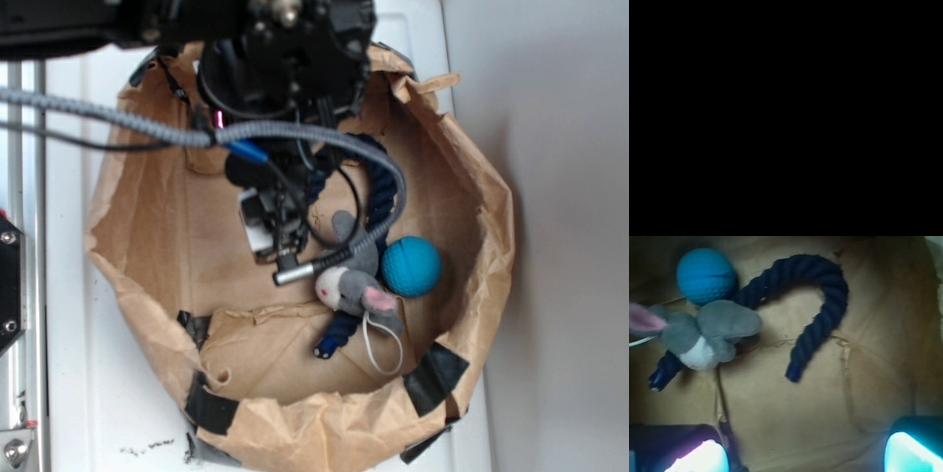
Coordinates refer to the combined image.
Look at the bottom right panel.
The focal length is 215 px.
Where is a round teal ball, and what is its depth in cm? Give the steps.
Location: (706, 274)
Edges: (677, 283), (733, 267)
Span in pixels = √((733 - 677)² + (283 - 267)²) = 58 px
Actual span ≈ 4.1 cm
Distance = focal length · actual span / span in pixels = 215 · 4.1 / 58 = 15.2 cm
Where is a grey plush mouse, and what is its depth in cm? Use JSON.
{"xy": [703, 331], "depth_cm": 12.8}
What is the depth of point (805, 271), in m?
0.15
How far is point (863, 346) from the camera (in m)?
0.17
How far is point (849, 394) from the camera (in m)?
0.17
